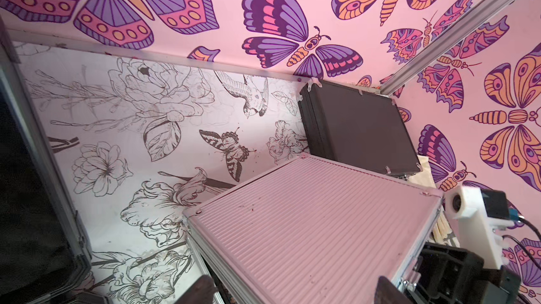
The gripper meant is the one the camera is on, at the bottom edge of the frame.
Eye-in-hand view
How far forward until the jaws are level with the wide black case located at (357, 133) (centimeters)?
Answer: 36.3
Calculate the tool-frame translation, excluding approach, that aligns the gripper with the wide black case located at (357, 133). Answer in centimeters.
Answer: right: 12.8, down: 5.3
